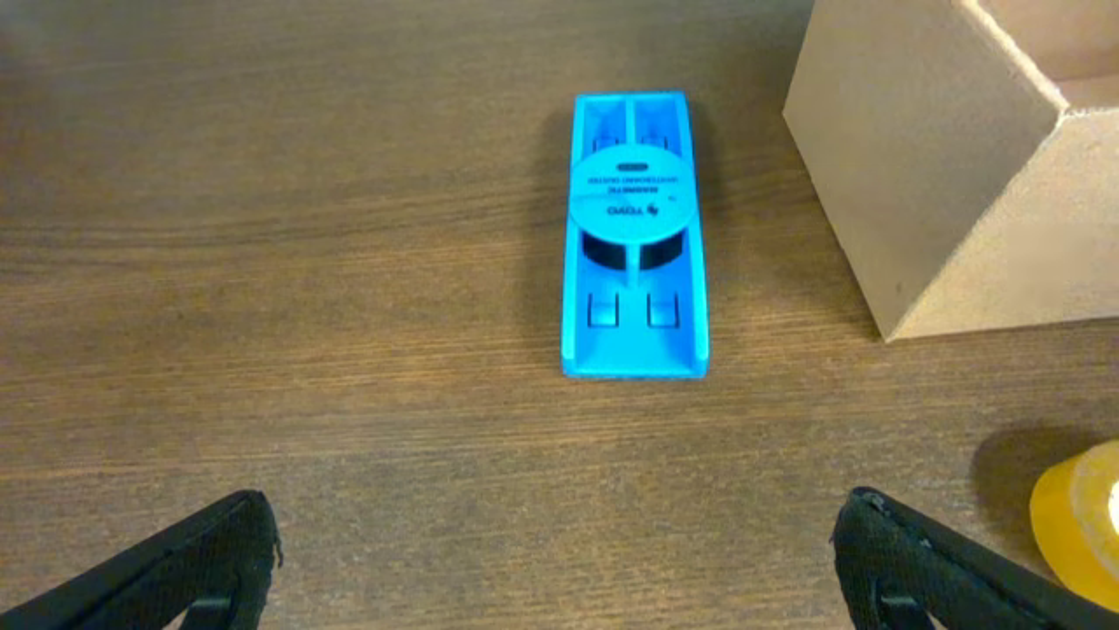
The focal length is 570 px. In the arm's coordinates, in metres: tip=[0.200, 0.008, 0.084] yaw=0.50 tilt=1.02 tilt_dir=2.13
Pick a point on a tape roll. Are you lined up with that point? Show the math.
Tape roll: pixel (1074, 501)
Going straight down, the gripper lands at: (587, 589)
Gap right in the image ≈ 0.142 m
Gap up in the image ≈ 0.019 m
Image right, in the arm's axes = (cos(yaw), sin(yaw)) = (cos(0.50), sin(0.50)) = (0.878, 0.479)
Image up, in the arm's axes = (-sin(yaw), cos(yaw)) = (-0.479, 0.878)
Move = gap right × image right + gap up × image up = 0.142 × (0.878, 0.479) + 0.019 × (-0.479, 0.878) = (0.116, 0.085) m
Target = tip + move = (0.200, 0.008) + (0.116, 0.085) = (0.316, 0.093) m
Length of the move = √(0.116² + 0.085²) = 0.144 m
Lined up (within 0.02 m)? 0.144 ≥ 0.02, so no
